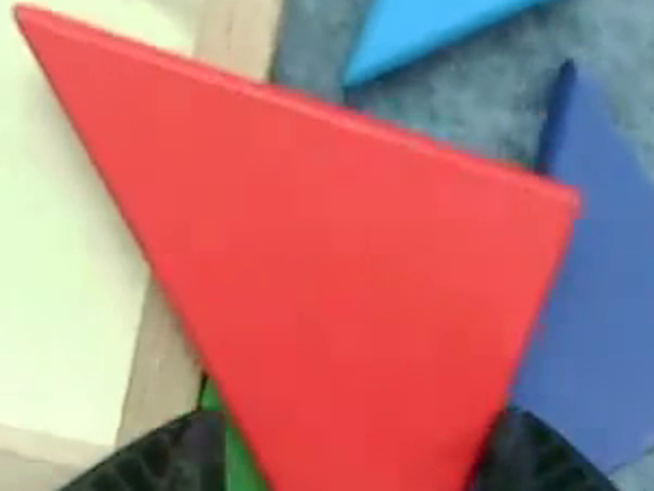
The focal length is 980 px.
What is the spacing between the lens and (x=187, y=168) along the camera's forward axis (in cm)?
11.8

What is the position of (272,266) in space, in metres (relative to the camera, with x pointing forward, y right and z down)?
(0.120, -0.007, 0.003)

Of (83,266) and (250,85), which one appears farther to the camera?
(83,266)

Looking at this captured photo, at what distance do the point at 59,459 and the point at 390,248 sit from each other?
56 millimetres

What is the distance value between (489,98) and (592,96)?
0.53 inches

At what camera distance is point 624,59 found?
0.431 feet

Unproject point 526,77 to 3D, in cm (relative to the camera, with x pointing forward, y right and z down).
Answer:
(13.2, 2.7, -2.2)

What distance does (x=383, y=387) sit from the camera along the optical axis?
123 mm

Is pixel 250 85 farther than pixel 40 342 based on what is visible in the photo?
No

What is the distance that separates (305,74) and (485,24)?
25 millimetres

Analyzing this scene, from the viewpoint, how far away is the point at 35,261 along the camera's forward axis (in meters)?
0.134

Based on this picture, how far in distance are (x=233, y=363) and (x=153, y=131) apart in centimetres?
3.1

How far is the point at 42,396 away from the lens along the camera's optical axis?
0.448ft

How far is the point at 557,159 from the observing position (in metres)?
0.127

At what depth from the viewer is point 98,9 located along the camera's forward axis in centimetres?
12.8

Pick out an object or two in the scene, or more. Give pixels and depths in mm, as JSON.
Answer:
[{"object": "large red triangle", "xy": [327, 266], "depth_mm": 120}]

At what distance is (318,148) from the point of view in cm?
11.4
